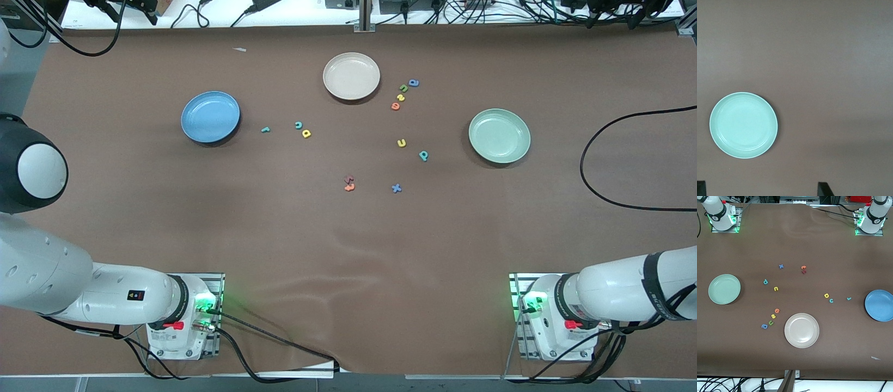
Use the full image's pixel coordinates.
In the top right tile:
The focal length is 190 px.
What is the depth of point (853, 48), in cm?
52.1
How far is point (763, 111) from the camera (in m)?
0.555
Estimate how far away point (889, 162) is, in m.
0.580
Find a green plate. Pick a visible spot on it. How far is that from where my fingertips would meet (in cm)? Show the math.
Where the fingertips would meet: at (763, 186), depth ≈ 16.4 cm
Green plate: at (743, 125), depth ≈ 56.7 cm
Ahead = object depth - fingertip depth = 56.7 - 16.4 = 40.3 cm
Right of the fingertips ≈ -8.7 cm
Down from the fingertips ≈ -3.6 cm
Distance = √(ahead² + right² + down²) = √(40.3² + (-8.7)² + (-3.6)²) = 41.4 cm
